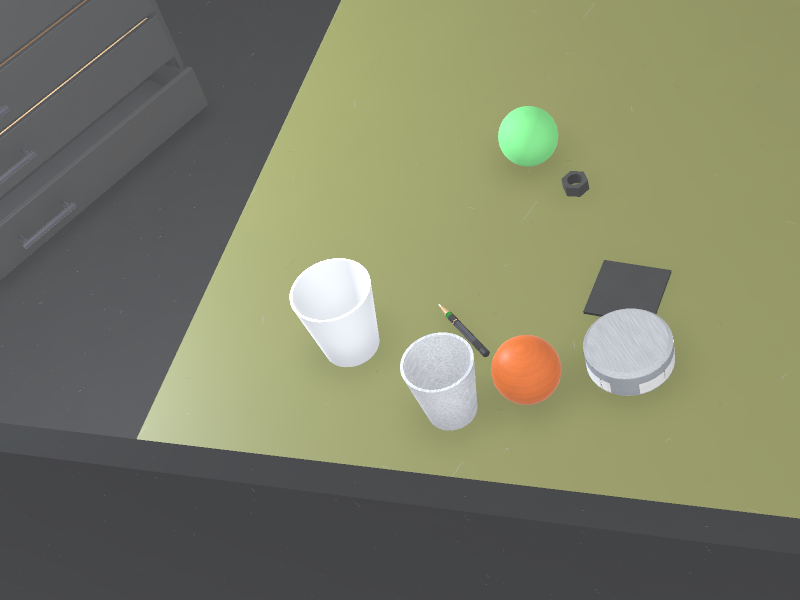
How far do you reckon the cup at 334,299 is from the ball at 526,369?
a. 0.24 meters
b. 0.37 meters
a. 0.24 meters
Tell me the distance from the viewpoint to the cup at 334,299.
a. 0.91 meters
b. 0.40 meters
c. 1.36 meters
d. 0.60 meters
c. 1.36 meters
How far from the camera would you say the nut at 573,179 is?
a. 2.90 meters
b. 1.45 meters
b. 1.45 meters
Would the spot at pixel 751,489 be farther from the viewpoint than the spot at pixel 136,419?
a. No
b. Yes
a. No
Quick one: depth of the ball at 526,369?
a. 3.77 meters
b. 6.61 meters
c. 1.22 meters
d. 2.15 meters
c. 1.22 meters
